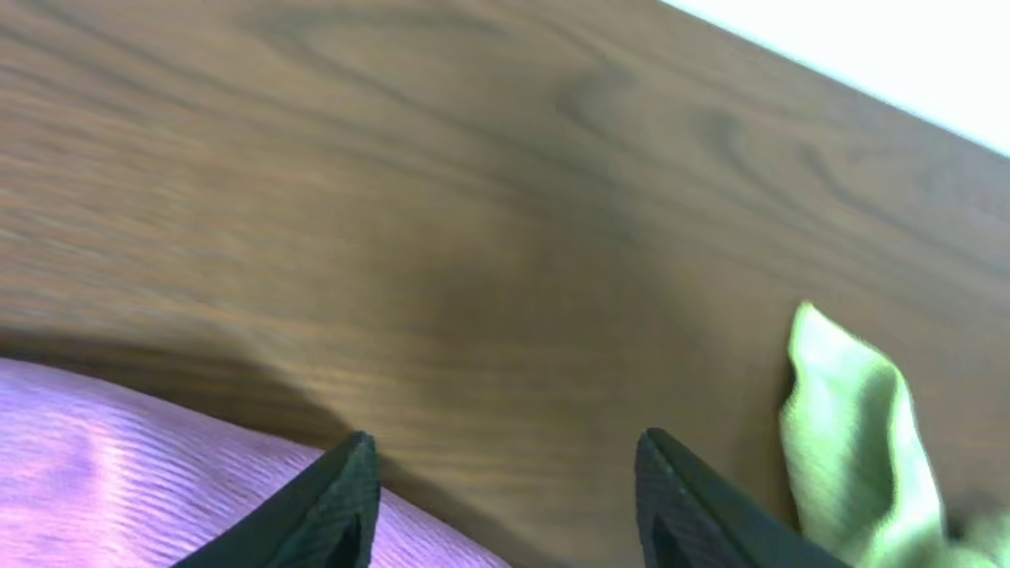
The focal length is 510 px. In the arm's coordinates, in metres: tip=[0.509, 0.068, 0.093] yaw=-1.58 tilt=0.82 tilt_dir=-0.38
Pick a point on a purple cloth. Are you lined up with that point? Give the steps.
Purple cloth: pixel (134, 475)
Going straight down, the gripper lands at: (400, 462)
Gap right in the picture ≈ -0.075 m
Gap up in the picture ≈ -0.003 m
Picture right, in the arm's axes = (cos(yaw), sin(yaw)) = (cos(-1.58), sin(-1.58)) = (-0.009, -1.000)
Picture up, in the arm's axes = (-sin(yaw), cos(yaw)) = (1.000, -0.009)
Move = gap right · picture right + gap up · picture up = -0.075 · (-0.009, -1.000) + (-0.003) · (1.000, -0.009) = (-0.002, 0.075) m
Goal = tip + move = (0.509, 0.068) + (-0.002, 0.075) = (0.507, 0.143) m
Distance to move = √((-0.002)² + 0.075²) = 0.075 m
Lined up (within 0.02 m)? 0.075 ≥ 0.02, so no
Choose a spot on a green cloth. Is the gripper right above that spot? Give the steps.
Green cloth: pixel (860, 475)
Going straight down, the gripper lands at: (400, 462)
Gap right in the picture ≈ 0.221 m
Gap up in the picture ≈ -0.006 m
Picture right, in the arm's axes = (cos(yaw), sin(yaw)) = (cos(-1.58), sin(-1.58)) = (-0.009, -1.000)
Picture up, in the arm's axes = (-sin(yaw), cos(yaw)) = (1.000, -0.009)
Move = gap right · picture right + gap up · picture up = 0.221 · (-0.009, -1.000) + (-0.006) · (1.000, -0.009) = (-0.008, -0.221) m
Goal = tip + move = (0.509, 0.068) + (-0.008, -0.221) = (0.501, -0.153) m
Distance to move = √((-0.008)² + (-0.221)²) = 0.221 m
Lined up (within 0.02 m)? 0.221 ≥ 0.02, so no
